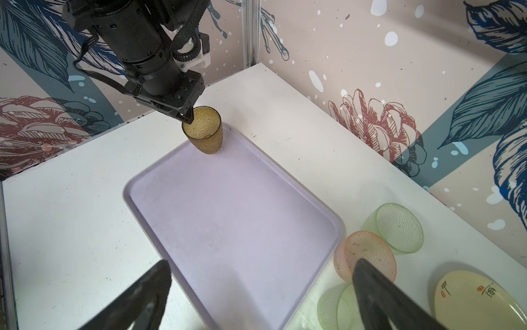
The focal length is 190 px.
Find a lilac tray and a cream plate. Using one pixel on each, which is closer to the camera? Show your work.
Lilac tray: at (246, 236), depth ~ 34.7 cm
Cream plate: at (473, 304), depth ~ 30.5 cm
Depths: 30.5 < 34.7
Closer to the camera: cream plate
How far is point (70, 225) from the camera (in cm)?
34.6
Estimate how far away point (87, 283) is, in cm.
30.1
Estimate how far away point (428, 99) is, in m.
0.355
